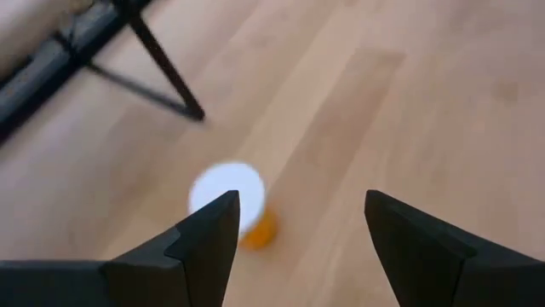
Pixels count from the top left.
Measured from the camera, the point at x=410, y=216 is 3.1in away.
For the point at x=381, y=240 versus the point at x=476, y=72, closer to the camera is the point at x=381, y=240.
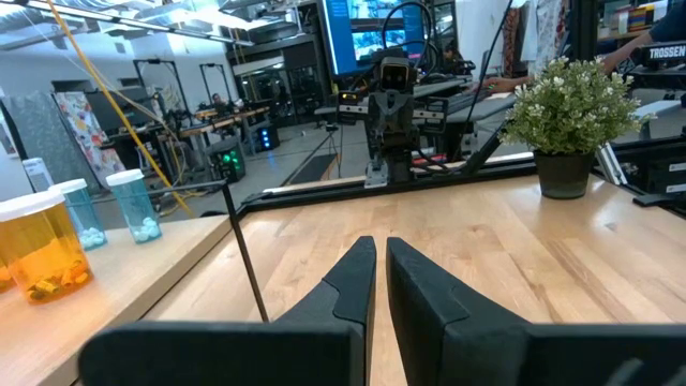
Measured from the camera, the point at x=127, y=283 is 9.0in away.
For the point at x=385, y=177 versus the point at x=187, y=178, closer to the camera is the point at x=385, y=177.
